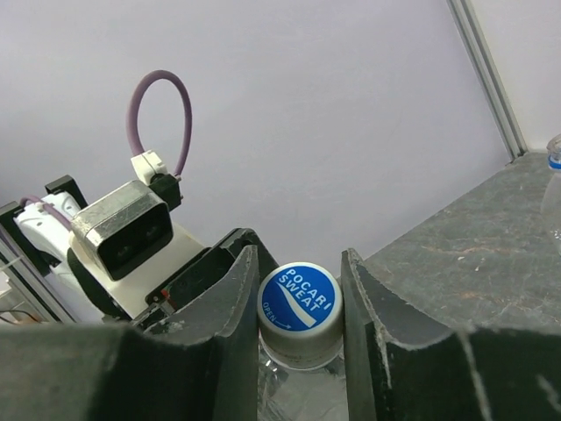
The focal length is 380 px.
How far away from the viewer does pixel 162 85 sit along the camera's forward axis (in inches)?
28.52

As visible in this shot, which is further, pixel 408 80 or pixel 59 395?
pixel 408 80

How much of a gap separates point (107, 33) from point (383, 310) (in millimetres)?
774

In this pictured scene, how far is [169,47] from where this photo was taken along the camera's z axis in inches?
28.11

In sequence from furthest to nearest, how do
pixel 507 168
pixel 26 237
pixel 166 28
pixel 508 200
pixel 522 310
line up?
pixel 507 168, pixel 166 28, pixel 508 200, pixel 26 237, pixel 522 310

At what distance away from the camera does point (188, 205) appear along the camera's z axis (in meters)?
0.775

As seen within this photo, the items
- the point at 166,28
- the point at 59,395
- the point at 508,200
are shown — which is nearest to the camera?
the point at 59,395

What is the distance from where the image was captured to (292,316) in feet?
0.380

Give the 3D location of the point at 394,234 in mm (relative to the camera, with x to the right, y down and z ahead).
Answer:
(260, 55, 848)

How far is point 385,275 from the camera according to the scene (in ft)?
2.183

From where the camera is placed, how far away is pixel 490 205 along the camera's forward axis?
2.198 ft

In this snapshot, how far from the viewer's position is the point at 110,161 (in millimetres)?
739

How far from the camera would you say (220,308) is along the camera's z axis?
0.088 m

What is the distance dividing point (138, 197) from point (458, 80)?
2.642 ft

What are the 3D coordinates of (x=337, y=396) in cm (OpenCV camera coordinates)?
(7.4, 23.7, 47.6)

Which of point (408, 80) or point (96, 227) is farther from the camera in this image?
point (408, 80)

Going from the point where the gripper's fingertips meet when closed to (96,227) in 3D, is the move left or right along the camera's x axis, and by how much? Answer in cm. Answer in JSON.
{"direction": "left", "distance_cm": 9.9}

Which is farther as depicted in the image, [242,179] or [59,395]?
[242,179]

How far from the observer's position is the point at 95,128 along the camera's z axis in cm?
72.4

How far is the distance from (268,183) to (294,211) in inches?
3.19

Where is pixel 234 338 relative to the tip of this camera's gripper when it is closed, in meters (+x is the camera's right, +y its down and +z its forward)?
(-0.017, 0.005, -0.084)

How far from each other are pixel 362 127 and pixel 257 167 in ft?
0.781

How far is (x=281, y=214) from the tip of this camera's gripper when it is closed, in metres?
0.655

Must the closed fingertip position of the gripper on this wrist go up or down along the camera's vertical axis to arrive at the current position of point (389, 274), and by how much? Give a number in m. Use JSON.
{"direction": "down", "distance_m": 0.097}

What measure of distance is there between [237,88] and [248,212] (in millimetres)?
248

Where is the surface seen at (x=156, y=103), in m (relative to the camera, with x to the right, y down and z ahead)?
(-0.231, -0.200, 0.730)

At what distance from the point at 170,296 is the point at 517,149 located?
880 mm
